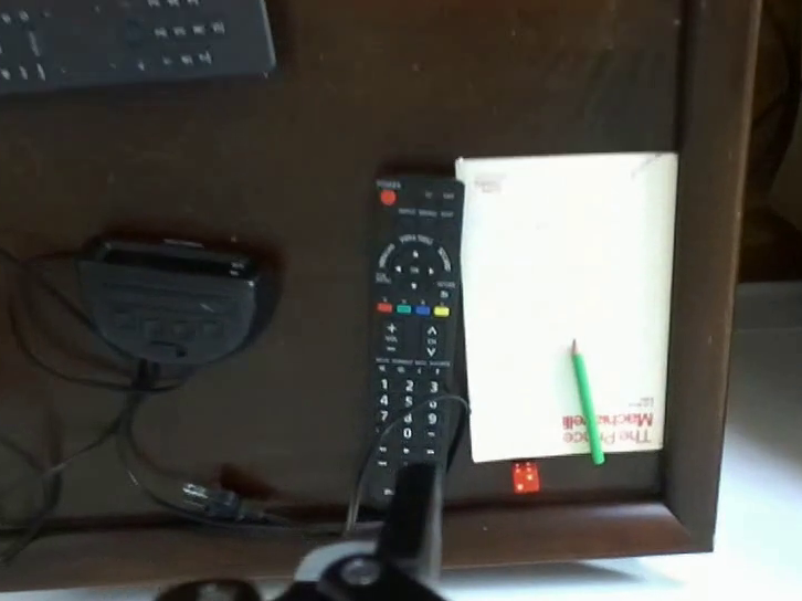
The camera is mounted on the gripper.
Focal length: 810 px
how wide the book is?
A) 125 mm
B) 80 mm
A)
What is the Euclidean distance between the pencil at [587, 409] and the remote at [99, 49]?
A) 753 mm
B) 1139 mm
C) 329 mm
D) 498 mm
C)
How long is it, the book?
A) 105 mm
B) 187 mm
B)
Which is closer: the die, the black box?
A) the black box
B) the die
A)
